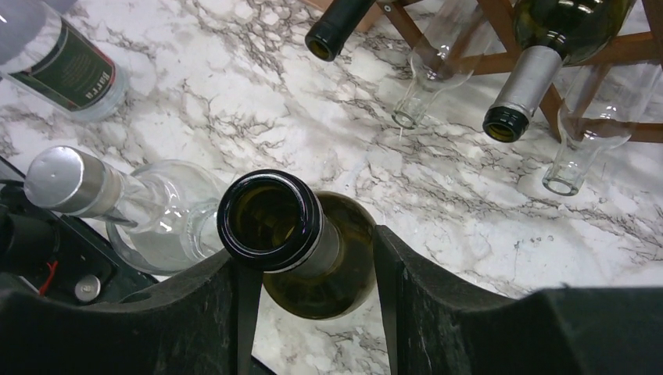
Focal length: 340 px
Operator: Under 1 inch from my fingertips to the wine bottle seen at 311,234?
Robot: no
